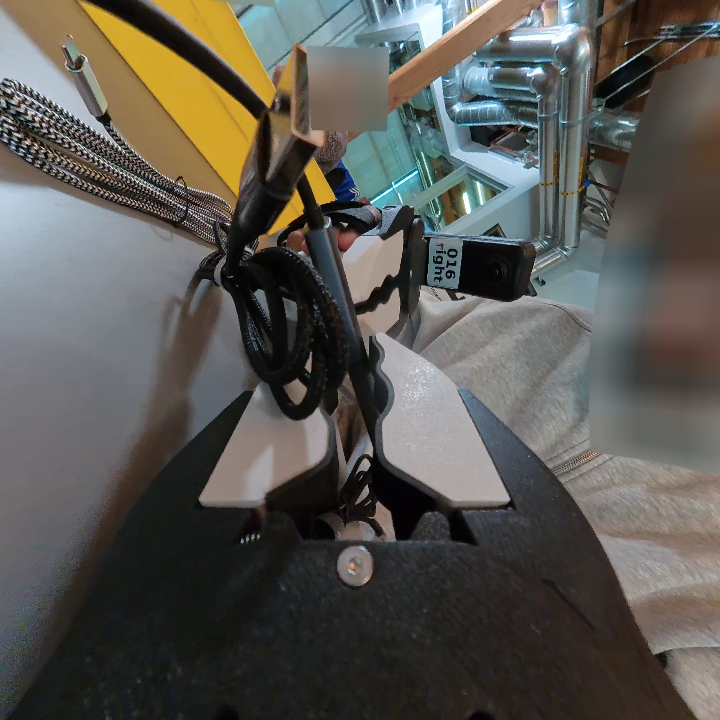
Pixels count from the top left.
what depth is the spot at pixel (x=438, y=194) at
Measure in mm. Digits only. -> 3780
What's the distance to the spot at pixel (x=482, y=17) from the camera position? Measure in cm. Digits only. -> 213.3
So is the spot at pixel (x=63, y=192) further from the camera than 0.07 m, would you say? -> Yep.
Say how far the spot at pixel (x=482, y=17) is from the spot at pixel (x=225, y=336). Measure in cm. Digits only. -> 323.3
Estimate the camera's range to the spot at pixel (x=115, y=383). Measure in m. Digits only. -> 0.111
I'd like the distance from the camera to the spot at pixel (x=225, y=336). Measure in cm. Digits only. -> 19.3
